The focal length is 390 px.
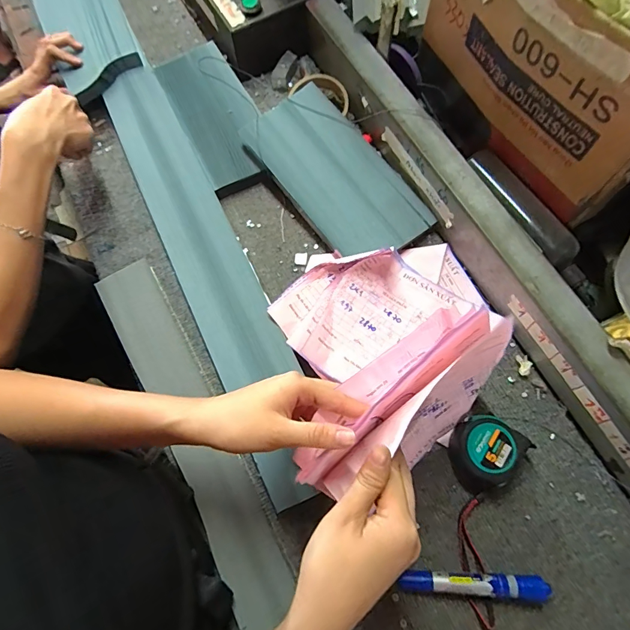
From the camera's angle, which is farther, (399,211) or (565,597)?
(399,211)

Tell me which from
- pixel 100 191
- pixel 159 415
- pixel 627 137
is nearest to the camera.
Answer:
pixel 159 415

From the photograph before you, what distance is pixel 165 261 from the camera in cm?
52.8

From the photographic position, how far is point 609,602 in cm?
37.8

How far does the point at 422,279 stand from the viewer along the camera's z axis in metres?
0.480

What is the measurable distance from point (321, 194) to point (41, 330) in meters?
0.525

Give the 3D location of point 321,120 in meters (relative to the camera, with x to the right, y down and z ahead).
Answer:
(0.009, -0.268, 0.542)

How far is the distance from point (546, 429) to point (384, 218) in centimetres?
30.6

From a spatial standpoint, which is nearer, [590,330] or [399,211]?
[590,330]

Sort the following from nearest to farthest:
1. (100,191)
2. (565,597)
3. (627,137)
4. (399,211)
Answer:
1. (627,137)
2. (565,597)
3. (399,211)
4. (100,191)

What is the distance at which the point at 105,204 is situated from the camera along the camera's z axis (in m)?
0.562

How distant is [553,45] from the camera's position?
353mm

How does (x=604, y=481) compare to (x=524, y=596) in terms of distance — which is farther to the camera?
(x=604, y=481)

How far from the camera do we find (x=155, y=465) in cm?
38.7

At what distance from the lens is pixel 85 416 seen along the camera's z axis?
0.998ft

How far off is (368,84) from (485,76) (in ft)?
0.473

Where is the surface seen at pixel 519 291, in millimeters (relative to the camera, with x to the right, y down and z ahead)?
(214, -24, 412)

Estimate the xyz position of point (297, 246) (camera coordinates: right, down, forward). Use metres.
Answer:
(-0.023, -0.091, 0.521)

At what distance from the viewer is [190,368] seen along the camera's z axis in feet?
1.545

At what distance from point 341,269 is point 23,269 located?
0.330m

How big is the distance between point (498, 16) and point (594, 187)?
0.198 m

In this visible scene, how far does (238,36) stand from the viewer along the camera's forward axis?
22.44 inches

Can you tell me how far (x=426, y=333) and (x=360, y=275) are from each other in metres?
0.147
